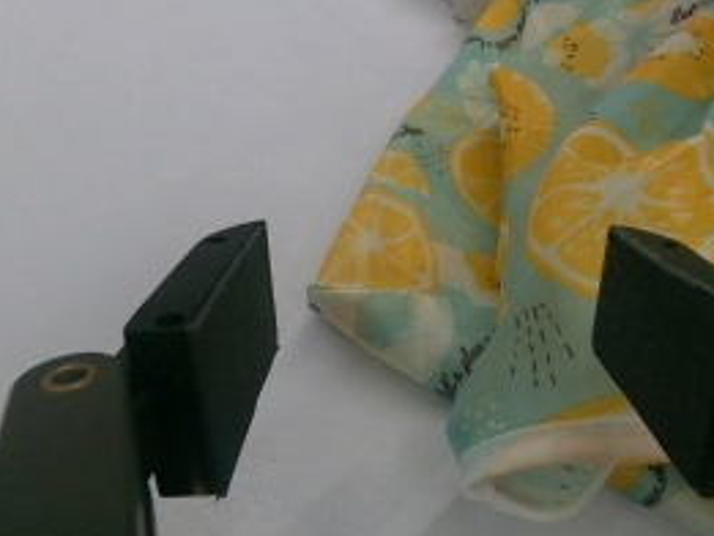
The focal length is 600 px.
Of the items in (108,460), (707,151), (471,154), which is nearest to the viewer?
(108,460)

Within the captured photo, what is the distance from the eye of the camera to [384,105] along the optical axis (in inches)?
10.28

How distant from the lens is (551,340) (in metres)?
0.112

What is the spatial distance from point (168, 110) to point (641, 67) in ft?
0.588

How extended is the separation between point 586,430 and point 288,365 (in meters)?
0.104

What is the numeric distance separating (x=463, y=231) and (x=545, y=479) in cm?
9.9

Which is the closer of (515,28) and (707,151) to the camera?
(707,151)

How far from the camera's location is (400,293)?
0.179 m

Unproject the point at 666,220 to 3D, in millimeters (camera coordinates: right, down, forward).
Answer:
(64, -10, 118)

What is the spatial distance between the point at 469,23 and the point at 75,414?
28.7cm

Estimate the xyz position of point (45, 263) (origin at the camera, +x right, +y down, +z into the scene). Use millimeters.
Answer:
(-102, -1, 202)

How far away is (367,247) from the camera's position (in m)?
0.188

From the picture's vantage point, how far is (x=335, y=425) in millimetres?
176

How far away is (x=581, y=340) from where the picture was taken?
104 millimetres

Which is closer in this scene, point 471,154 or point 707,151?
point 707,151

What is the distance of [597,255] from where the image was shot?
117mm

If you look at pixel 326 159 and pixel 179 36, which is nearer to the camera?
pixel 326 159

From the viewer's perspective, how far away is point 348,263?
0.184m

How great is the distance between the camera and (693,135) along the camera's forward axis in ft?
0.432

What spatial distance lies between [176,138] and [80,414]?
188 millimetres

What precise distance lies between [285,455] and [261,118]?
14.1cm

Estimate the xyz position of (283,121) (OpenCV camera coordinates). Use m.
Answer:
(-0.030, -0.061, 0.250)

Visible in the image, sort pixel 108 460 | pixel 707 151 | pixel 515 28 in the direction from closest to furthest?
pixel 108 460
pixel 707 151
pixel 515 28
